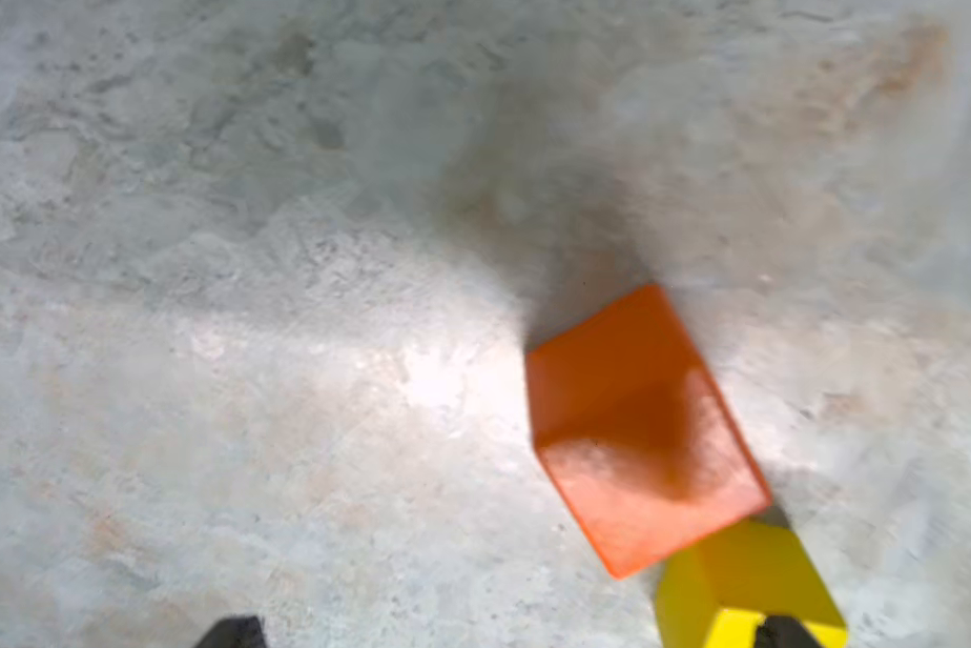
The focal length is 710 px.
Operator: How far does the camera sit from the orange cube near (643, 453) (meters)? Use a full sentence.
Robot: Measured from the camera, the orange cube near (643, 453) is 0.11 m away.
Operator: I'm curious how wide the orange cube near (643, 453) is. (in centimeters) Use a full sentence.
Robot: A gripper closing on the orange cube near (643, 453) needs an opening of about 3 cm.
